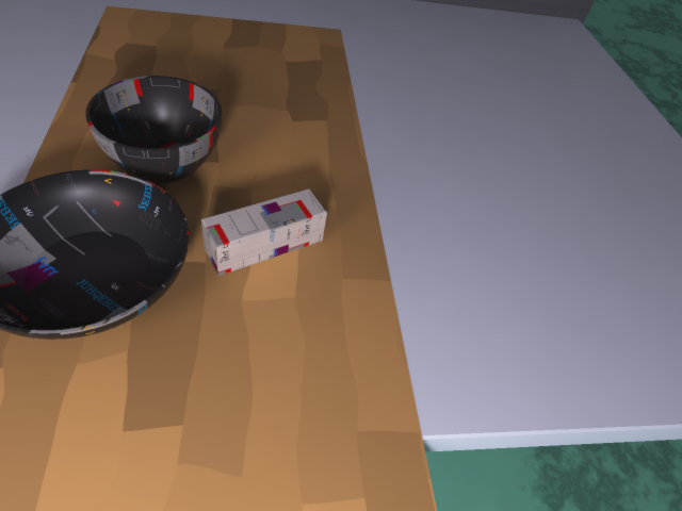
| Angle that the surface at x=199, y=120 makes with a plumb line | 25 degrees |
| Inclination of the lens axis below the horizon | 49 degrees |
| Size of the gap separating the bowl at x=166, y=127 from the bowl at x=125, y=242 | 14 millimeters |
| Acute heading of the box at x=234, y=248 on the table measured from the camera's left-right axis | 31 degrees |
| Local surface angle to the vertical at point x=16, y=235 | 46 degrees |
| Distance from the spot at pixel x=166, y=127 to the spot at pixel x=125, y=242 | 142 millimeters |
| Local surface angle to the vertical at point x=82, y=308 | 90 degrees |
